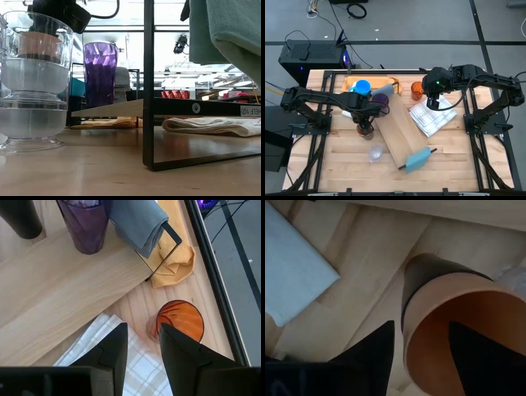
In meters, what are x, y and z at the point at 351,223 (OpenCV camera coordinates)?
(-0.053, -0.092, 0.221)

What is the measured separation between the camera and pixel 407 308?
0.11 metres

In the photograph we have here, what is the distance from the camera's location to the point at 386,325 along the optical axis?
0.321ft

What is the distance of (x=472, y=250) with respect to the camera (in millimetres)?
232

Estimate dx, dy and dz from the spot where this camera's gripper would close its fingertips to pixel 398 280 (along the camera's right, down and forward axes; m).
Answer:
(-0.013, -0.044, 0.140)

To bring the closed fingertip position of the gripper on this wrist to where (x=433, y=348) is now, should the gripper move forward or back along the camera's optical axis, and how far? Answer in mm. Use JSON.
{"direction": "forward", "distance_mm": 30}

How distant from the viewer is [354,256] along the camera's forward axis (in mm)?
236

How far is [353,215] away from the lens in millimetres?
217

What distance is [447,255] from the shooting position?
0.771ft

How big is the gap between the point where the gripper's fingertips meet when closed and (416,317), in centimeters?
2.4

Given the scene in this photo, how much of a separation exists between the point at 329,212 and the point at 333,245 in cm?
3.7

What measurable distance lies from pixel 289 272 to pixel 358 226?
0.11m

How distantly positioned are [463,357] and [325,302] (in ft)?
0.74

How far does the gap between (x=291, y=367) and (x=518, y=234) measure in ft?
0.92

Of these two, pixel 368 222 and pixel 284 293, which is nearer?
pixel 368 222

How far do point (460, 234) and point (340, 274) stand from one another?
169 mm

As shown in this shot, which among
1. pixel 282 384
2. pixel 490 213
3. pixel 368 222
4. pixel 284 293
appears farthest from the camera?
pixel 284 293

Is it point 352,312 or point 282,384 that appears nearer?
point 282,384

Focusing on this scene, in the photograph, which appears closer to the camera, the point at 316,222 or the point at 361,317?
the point at 316,222

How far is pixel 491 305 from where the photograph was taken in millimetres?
118

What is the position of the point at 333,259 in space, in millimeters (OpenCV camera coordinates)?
(-81, -50, 238)

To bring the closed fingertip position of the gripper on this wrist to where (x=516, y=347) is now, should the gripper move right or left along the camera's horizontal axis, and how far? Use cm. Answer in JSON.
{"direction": "right", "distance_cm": 5.5}

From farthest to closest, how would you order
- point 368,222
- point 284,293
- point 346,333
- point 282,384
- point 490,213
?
1. point 346,333
2. point 284,293
3. point 368,222
4. point 490,213
5. point 282,384

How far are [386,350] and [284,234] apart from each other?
0.706 feet

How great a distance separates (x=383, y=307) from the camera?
0.26m

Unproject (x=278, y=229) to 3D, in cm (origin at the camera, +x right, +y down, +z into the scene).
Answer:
(-13.9, -8.2, 22.0)

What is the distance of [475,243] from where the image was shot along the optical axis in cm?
22.8
